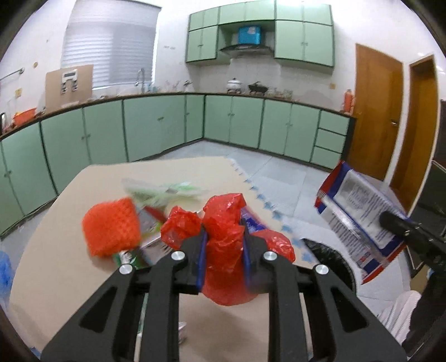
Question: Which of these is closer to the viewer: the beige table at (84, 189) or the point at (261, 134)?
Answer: beige table at (84, 189)

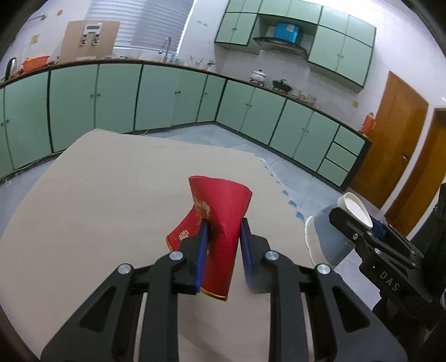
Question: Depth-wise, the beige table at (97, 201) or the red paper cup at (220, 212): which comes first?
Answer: red paper cup

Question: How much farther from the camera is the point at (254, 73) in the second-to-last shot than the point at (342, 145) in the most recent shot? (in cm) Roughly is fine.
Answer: 67

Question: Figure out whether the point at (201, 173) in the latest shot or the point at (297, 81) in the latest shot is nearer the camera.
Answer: point at (201, 173) in the latest shot

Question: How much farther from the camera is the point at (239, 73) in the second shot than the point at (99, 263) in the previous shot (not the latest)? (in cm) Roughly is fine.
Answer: 232

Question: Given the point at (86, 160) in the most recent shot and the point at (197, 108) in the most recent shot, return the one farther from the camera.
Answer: point at (197, 108) in the most recent shot

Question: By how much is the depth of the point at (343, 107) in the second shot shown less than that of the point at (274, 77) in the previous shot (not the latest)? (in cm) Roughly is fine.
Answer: 35

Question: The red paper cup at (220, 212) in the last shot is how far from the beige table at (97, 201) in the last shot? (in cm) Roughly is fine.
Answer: 23

